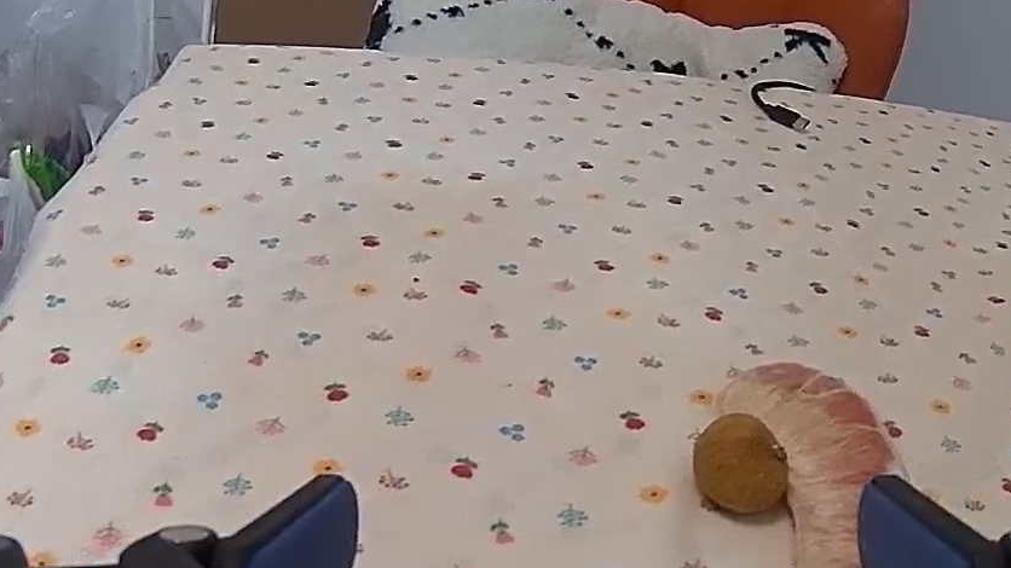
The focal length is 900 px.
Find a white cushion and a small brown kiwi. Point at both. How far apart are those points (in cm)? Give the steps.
White cushion: pixel (600, 28), depth ≈ 87.0 cm
Small brown kiwi: pixel (737, 459), depth ≈ 23.9 cm
Difference in the image plane ≈ 29.8 cm
Depth difference = 87.0 − 23.9 = 63.1 cm
Straight-line distance = √(difference in the image plane² + depth difference²) = √(29.8² + 63.1²) = 69.8 cm
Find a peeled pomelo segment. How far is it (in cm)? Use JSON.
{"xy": [822, 482], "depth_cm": 24.5}
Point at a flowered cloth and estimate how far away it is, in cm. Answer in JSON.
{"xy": [406, 241], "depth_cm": 33.4}
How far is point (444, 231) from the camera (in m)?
0.347
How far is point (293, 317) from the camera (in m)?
0.282
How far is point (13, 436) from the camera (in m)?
0.208
